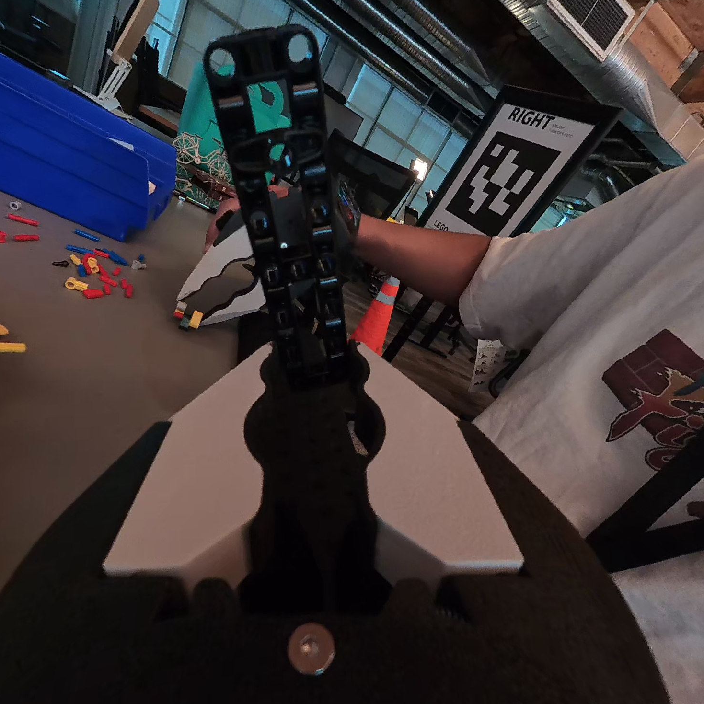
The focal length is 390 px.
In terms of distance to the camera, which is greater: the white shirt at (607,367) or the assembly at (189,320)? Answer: assembly
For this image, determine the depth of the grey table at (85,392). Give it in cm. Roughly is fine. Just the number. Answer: 23
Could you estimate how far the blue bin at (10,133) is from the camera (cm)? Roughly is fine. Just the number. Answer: 37
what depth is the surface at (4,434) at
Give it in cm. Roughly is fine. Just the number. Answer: 18
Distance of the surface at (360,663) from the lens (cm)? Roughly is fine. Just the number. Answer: 5
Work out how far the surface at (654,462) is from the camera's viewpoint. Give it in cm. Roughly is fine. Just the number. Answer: 25
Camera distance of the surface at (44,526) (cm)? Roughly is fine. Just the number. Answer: 15
